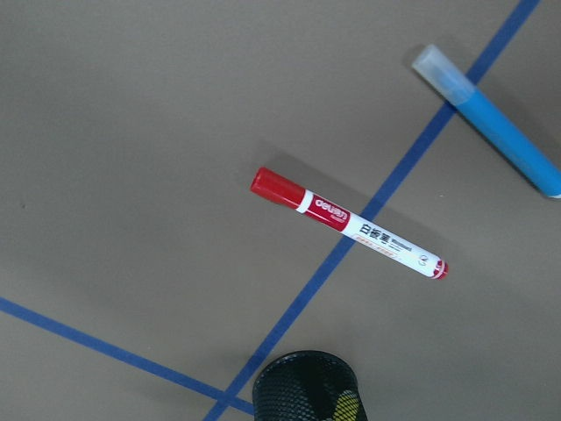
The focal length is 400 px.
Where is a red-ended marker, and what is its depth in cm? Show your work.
Pixel: (272, 186)
Edges: (345, 235), (355, 215)
Apparent size = sqrt((355 - 345)^2 + (235 - 215)^2) = 22 px
Real size ≈ 1.4 cm
Distance from the camera = focal length * real size / apparent size = 400 * 1.4 / 22 = 25.5 cm
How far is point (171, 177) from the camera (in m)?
0.238
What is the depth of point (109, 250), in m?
0.253
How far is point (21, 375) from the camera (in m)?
0.282
